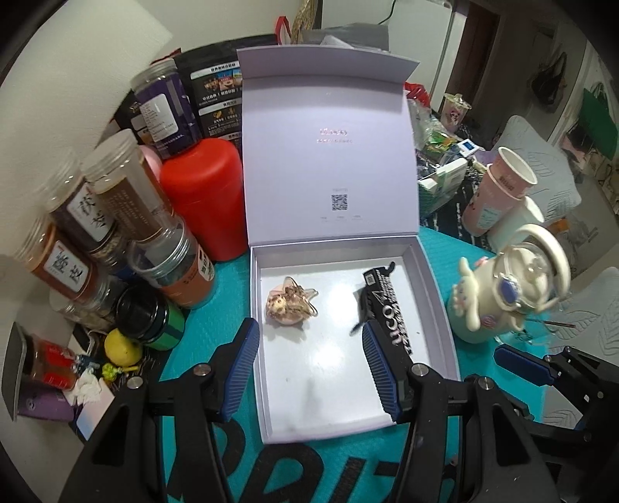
- I want to know how far the black PUCO carton at (391, 310) is from the camera. Roughly is fine.
- approximately 0.27 meters
- Depth of the lavender gift box at (433, 294) from the viewer? Roughly is fine.
- approximately 0.27 meters
- I want to know how far the cream cartoon kettle at (503, 294) is from the camera. Roughly is fine.
- approximately 0.18 meters
- Depth estimate for the red canister at (205, 197), please. Roughly is fine.
- approximately 0.23 meters
- Does the gap between the lens and the spot at pixel (264, 293) exceed 0.2 meters?
- yep
